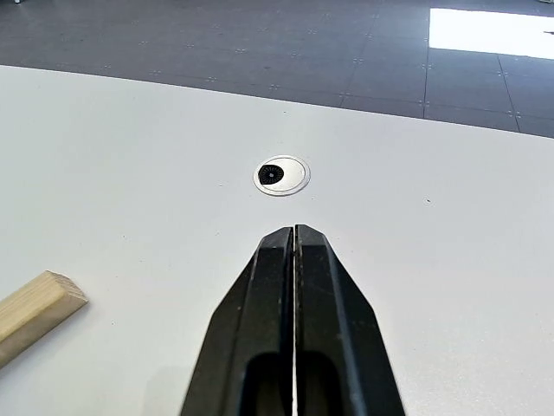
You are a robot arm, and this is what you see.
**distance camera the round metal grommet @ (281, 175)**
10.9 inches

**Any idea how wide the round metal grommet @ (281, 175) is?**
2.3 inches

